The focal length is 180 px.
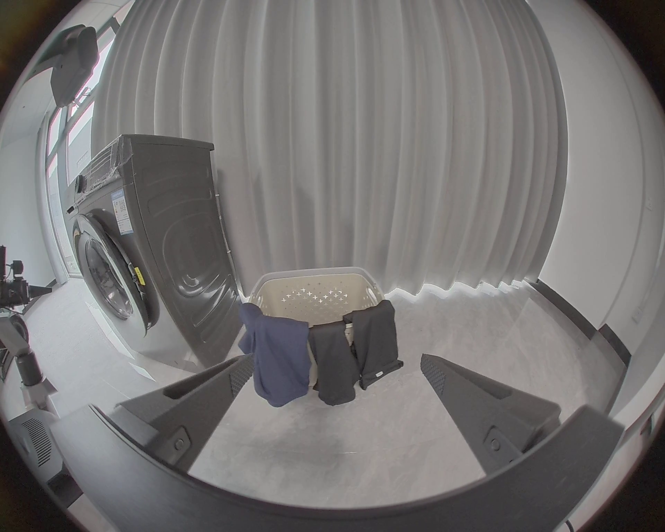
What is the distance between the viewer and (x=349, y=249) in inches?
35.99

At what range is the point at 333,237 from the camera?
35.26 inches

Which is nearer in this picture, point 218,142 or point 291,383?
point 291,383

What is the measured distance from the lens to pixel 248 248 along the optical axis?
0.93 meters

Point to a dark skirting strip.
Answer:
(582, 319)

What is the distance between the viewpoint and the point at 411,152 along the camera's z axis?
69.8 cm

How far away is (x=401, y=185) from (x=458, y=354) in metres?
0.81

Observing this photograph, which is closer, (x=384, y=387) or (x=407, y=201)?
(x=384, y=387)

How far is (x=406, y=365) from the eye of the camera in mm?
650

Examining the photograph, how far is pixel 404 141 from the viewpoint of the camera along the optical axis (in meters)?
0.67

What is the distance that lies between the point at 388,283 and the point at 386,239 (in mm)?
270

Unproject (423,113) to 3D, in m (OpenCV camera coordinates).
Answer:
(0.418, -0.702, 0.622)

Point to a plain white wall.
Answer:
(609, 208)

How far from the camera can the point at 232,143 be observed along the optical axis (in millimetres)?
677

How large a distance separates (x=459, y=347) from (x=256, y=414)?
887 millimetres

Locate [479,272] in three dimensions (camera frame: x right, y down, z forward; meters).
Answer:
(0.974, 0.042, 0.995)

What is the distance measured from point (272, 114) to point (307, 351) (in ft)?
2.99

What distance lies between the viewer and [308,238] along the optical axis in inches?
35.99

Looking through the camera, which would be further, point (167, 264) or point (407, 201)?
point (407, 201)
